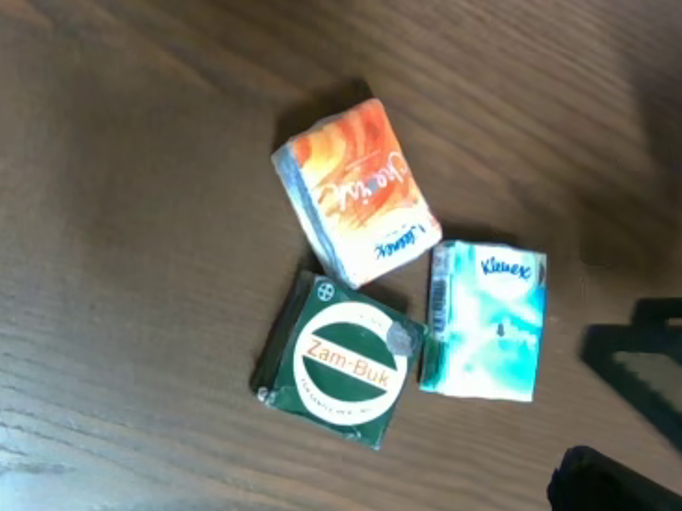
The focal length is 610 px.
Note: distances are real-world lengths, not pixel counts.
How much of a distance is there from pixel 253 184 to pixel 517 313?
0.142m

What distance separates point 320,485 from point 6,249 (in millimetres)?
184

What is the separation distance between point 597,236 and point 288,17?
21.1 centimetres

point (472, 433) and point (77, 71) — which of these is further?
point (472, 433)

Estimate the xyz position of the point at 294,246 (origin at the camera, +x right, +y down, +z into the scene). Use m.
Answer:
(-0.023, -0.004, 0.292)

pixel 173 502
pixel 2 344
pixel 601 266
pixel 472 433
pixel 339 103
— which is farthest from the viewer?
pixel 601 266

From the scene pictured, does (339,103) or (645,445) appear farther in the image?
(645,445)

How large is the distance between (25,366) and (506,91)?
278 millimetres

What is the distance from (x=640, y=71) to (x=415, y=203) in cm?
18.6

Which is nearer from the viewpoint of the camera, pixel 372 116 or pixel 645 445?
pixel 372 116

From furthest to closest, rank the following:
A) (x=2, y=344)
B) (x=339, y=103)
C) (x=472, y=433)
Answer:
(x=472, y=433) → (x=339, y=103) → (x=2, y=344)

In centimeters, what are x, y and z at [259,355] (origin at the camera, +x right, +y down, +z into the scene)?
(-3.9, 4.8, 28.4)

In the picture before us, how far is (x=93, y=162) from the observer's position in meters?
0.255

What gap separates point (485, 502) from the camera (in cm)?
33.4

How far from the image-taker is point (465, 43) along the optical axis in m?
0.330

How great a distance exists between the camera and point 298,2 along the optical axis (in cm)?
29.3

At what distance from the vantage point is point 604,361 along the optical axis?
0.828ft

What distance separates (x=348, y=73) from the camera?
304 millimetres

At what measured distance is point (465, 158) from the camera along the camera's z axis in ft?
1.082

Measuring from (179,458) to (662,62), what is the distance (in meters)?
0.353

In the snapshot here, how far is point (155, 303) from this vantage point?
10.42 inches

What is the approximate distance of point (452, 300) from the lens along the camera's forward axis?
29.6cm

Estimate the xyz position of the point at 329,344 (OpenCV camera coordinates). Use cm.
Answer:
(-0.6, 4.0, 27.3)
